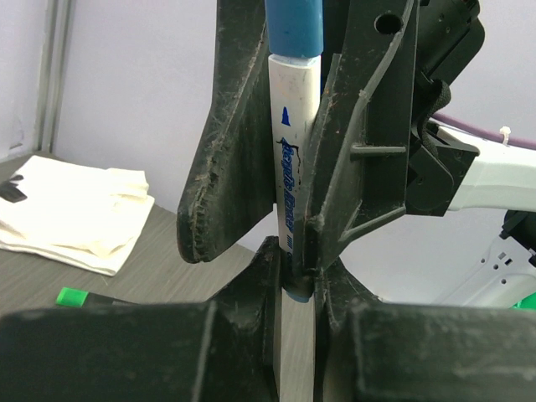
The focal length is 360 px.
measured fingertip distance to the blue pen cap near x=293, y=16 (cm): 9
